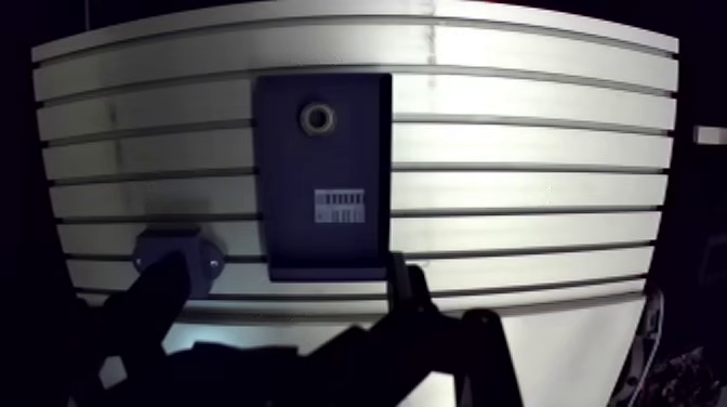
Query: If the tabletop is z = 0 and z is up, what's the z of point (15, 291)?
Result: Roughly 9.9 centimeters.
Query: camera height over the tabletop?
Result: Roughly 41.4 centimeters.
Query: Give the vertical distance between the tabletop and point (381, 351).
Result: Roughly 33.0 centimeters.
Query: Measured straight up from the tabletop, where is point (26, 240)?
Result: Roughly 5.6 centimeters.
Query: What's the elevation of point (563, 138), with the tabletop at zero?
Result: Roughly 0.0 centimeters.
